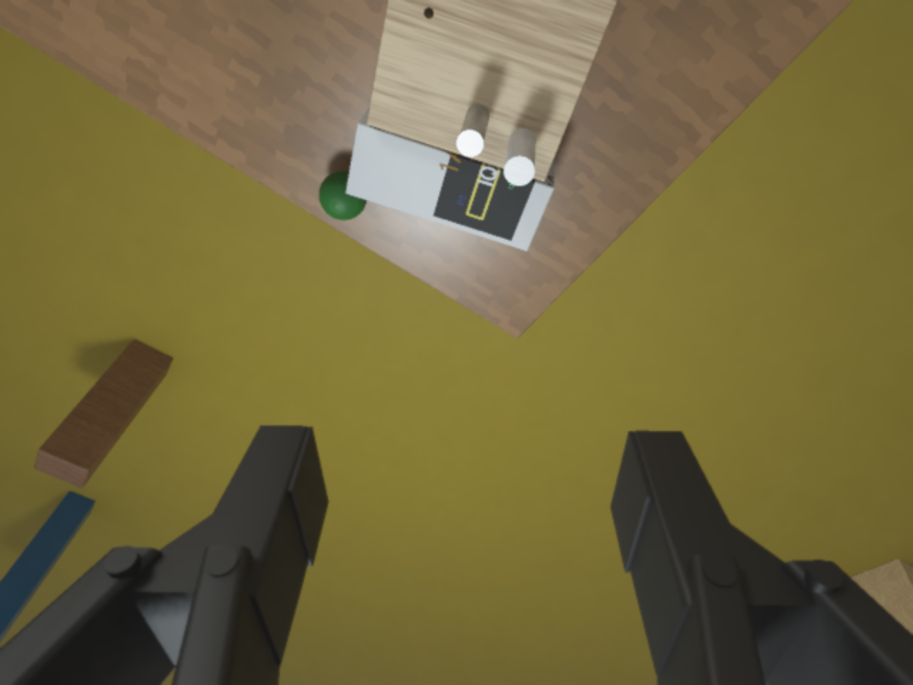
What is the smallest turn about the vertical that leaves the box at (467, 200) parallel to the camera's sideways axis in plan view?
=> 16°
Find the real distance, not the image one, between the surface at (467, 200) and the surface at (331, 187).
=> 5 in
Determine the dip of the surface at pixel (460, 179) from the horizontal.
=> 0°
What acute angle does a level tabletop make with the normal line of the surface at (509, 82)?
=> 90°
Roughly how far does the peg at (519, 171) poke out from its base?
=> 2 in
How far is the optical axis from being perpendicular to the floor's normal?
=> 50°
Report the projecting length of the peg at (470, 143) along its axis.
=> 2 in
